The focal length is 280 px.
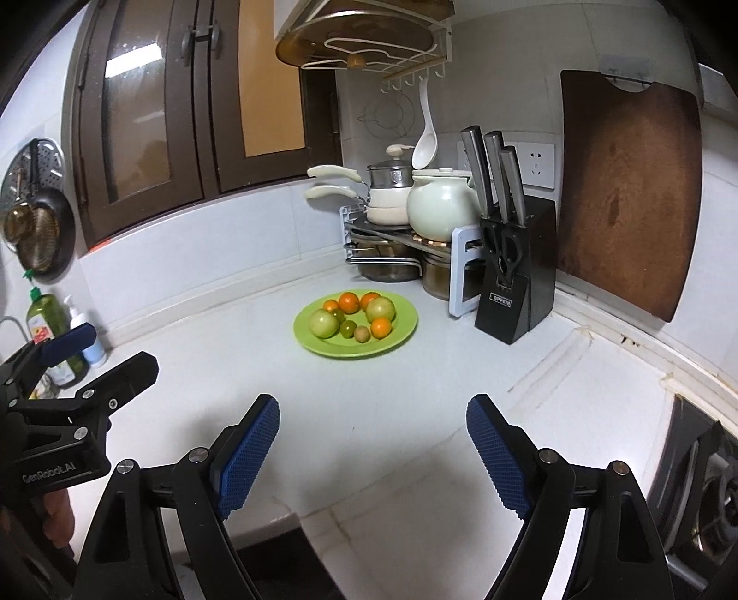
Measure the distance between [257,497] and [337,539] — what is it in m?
0.098

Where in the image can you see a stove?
(706, 480)

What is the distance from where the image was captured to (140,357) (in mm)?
108

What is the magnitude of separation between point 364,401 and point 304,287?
0.409 metres

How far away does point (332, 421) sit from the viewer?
1.097ft

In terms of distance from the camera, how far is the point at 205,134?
1.665 ft

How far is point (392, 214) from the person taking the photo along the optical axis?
1.948 feet

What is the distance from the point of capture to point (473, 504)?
22.4cm

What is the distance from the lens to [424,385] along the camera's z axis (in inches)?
14.91

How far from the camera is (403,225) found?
1.987 feet

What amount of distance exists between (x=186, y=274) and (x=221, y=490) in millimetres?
680

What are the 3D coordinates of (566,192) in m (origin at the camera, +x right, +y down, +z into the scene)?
(0.342, -0.222, 0.385)

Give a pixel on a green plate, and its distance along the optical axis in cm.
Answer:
(401,339), 44.4 cm

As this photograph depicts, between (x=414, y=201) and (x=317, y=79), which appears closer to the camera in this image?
(x=414, y=201)

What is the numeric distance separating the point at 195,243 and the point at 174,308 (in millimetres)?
169

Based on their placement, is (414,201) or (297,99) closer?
(414,201)

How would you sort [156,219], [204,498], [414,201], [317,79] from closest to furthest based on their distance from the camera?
1. [204,498]
2. [414,201]
3. [156,219]
4. [317,79]

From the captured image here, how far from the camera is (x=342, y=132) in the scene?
0.684 meters

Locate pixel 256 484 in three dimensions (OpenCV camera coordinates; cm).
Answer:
(-12.9, 18.3, 25.4)
